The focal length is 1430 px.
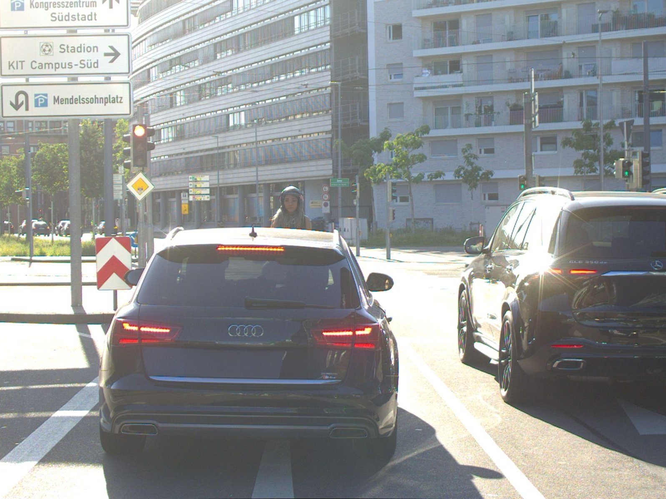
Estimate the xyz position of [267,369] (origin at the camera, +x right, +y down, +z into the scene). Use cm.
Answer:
(-37, 68, 812)

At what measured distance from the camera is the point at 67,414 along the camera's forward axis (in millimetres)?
10821

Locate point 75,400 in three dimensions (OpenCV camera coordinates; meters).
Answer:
(-2.12, 1.23, 11.71)

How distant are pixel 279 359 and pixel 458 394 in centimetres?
447

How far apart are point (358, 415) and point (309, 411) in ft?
1.00

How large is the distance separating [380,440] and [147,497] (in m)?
1.39

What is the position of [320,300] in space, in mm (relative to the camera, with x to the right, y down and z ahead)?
(-70, 293, 8258)

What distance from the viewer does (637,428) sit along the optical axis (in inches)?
414

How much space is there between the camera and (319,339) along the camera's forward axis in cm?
807

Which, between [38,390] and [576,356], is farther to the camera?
[38,390]

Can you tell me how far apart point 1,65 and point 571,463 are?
14.2 metres

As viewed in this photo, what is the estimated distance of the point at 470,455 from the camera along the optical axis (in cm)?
921

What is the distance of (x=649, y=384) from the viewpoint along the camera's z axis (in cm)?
1114

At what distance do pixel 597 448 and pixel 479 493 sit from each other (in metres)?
1.91

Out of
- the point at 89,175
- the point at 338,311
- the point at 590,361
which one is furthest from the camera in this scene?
the point at 89,175

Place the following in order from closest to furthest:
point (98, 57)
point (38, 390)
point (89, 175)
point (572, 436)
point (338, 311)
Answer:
point (338, 311) → point (572, 436) → point (38, 390) → point (98, 57) → point (89, 175)

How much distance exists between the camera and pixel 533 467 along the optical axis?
891cm

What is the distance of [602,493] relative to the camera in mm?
8026

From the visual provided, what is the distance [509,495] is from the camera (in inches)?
313

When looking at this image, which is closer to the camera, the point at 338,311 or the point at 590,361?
the point at 338,311

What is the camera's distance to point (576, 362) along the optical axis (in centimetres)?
1080

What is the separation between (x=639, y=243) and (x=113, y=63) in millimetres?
12000

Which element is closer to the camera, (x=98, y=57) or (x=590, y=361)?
(x=590, y=361)
